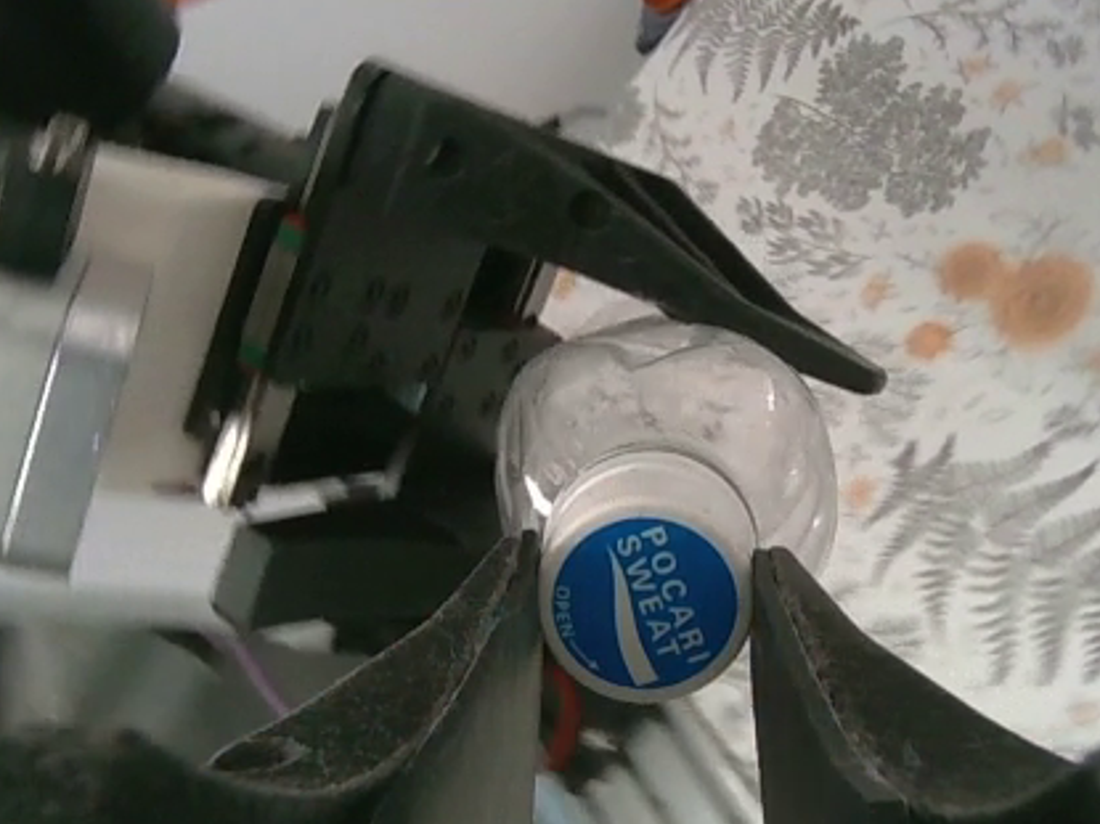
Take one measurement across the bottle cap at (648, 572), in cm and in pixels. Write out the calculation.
Physical size ≈ 3.4 cm
Edges: (648, 451), (648, 700)
Size in the image = 700 - 451 = 249 px
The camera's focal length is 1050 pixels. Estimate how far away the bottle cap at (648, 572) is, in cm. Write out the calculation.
Depth = focal length · physical size / size in the image = 1050 · 3.4 / 249 = 14.3 cm
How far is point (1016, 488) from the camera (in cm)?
45.0
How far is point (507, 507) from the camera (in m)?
0.182
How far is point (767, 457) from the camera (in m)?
0.178
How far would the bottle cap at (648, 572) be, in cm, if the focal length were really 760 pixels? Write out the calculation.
Depth = focal length · physical size / size in the image = 760 · 3.4 / 249 = 10.4 cm
